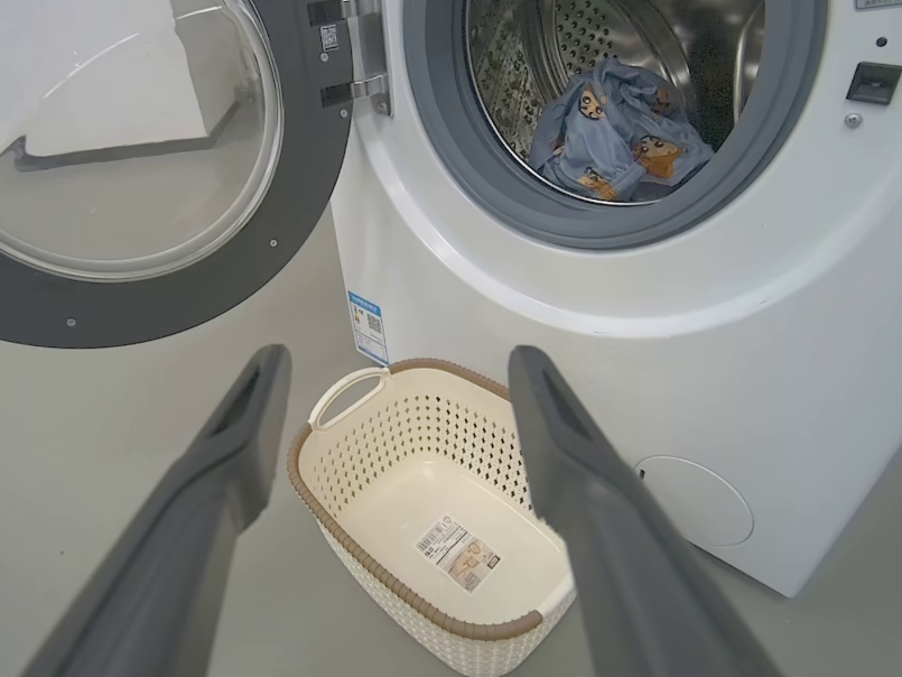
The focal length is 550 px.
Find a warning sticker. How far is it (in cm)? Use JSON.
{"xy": [449, 544], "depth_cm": 55.0}
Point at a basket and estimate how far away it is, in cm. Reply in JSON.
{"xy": [405, 471], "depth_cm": 62.7}
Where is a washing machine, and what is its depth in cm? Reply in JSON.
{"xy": [75, 70], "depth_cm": 37.3}
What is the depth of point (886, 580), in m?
0.465
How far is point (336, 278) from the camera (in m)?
1.004
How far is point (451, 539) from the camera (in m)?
0.554
